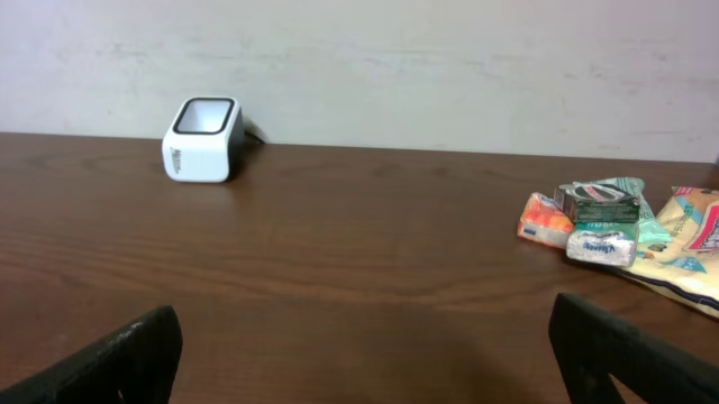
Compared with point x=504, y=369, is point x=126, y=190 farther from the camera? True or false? true
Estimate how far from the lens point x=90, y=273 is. 351 millimetres
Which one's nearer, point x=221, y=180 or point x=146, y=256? point x=146, y=256
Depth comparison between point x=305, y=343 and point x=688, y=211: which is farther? point x=688, y=211
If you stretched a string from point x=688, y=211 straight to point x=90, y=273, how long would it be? 631 millimetres
